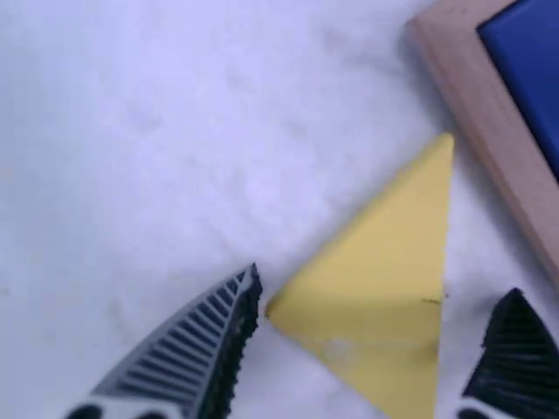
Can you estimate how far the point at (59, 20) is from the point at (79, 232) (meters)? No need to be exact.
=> It comes to 0.06 meters.
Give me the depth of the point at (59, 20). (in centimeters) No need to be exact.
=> 10 centimeters from the camera.
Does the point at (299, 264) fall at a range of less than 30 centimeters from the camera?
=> Yes
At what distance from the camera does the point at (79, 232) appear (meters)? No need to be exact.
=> Somewhere near 0.12 meters.
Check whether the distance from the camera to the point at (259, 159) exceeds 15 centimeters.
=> No
